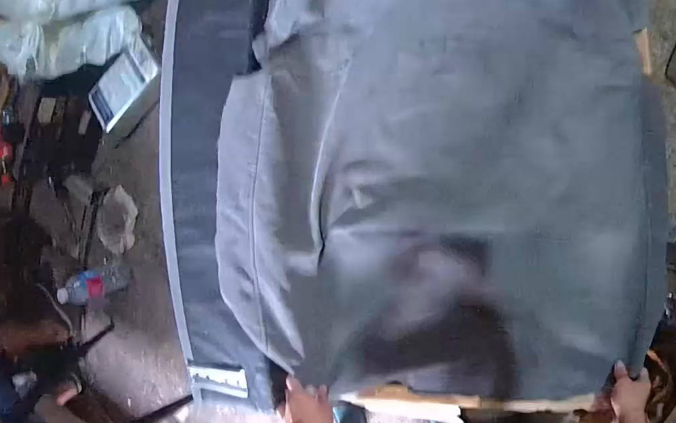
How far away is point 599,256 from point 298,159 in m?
0.465

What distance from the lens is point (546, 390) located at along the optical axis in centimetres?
54.7

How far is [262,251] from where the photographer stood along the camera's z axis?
22.45 inches

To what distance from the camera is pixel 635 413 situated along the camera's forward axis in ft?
1.272

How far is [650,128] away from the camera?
1.540 feet

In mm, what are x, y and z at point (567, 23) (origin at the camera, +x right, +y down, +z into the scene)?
(317, -291, 489)

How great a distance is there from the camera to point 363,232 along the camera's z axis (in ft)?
1.961

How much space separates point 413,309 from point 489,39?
1.363ft

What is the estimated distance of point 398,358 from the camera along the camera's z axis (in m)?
0.610

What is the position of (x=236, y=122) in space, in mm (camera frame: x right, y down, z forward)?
(-147, -126, 562)

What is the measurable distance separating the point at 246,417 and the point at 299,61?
96.0 cm

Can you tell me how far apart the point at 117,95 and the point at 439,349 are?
3.322ft

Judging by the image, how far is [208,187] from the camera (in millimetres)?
584

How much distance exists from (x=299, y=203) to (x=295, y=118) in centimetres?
12.8

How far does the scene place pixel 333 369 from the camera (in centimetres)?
63.7

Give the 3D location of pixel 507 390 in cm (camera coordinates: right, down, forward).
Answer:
(26.4, 28.8, 57.0)

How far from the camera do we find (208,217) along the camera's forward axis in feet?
1.949
